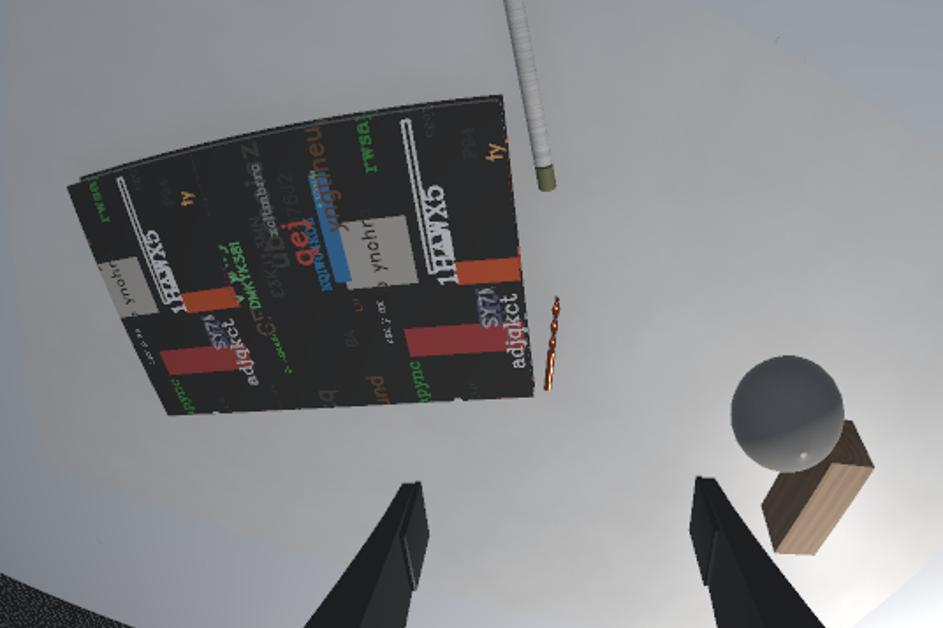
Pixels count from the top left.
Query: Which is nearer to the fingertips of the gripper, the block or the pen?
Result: the pen
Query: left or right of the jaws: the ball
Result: right
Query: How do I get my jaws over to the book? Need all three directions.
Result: left by 10.3 cm, up by 2.8 cm and forward by 13.3 cm
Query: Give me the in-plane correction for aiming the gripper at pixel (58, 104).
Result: left by 23.3 cm and up by 11.9 cm
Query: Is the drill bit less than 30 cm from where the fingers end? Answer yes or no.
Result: yes
